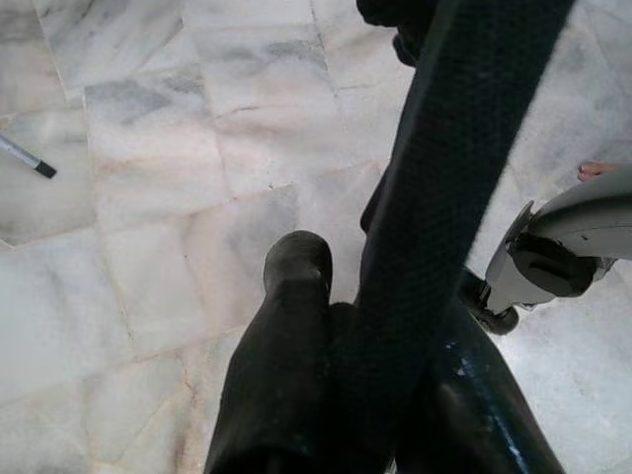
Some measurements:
The z-distance from the camera to the spot at 14,99 is 880mm.
In camera coordinates, the spot at 332,17 has a depth of 941mm.
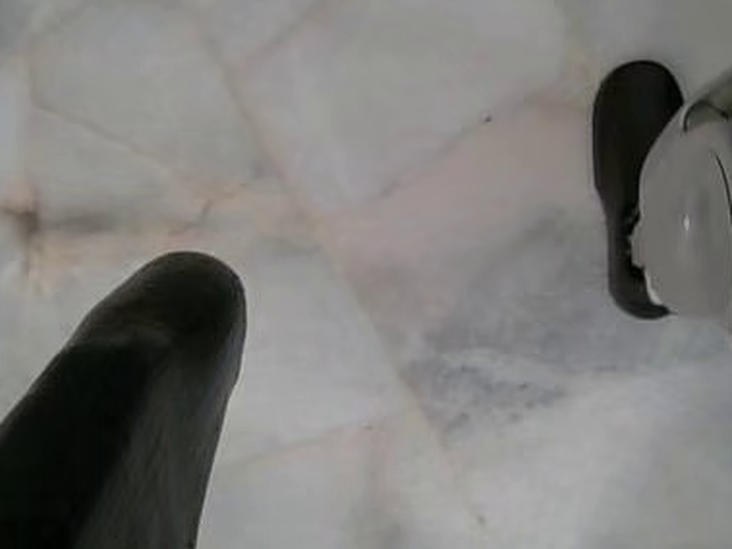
The z-distance from the camera to the spot at 657,39 is 556mm.
In camera coordinates, the spot at 391,441 has a depth of 657mm.
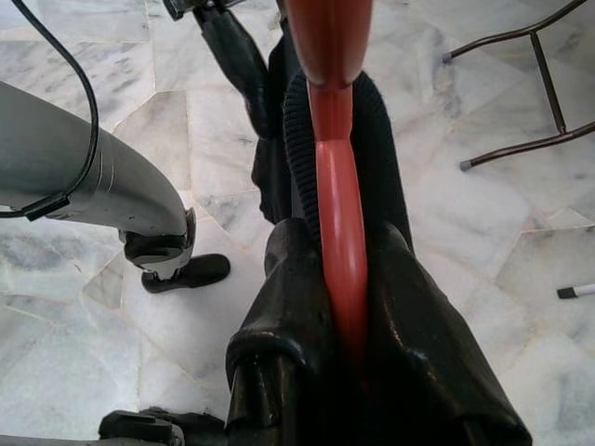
The z-distance from the camera to the spot at 458,147 is 1027mm.
In camera coordinates, the spot at 17,232 has a depth of 874mm.
